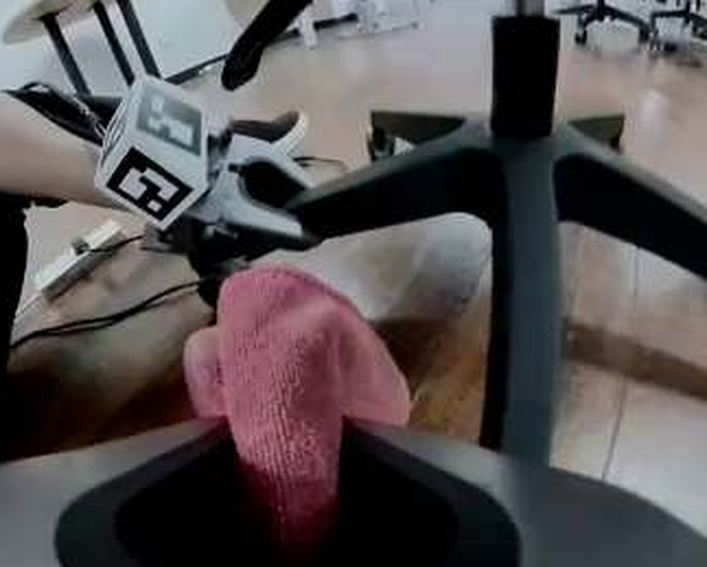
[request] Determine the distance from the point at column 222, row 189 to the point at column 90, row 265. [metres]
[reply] 0.431
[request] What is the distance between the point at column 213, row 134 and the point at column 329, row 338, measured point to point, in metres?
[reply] 0.219
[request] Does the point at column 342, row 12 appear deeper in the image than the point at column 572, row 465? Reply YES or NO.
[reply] YES
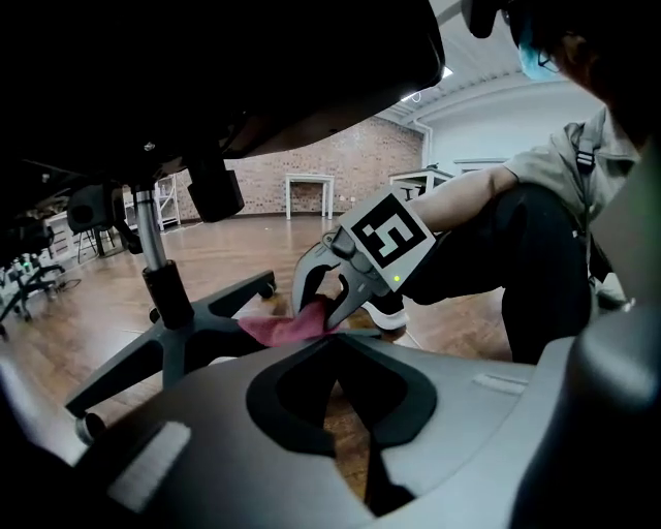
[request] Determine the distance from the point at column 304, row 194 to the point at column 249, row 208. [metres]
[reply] 1.132
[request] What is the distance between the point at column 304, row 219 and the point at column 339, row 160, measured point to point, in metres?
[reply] 1.641
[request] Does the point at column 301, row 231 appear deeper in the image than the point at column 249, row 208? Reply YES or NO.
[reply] NO
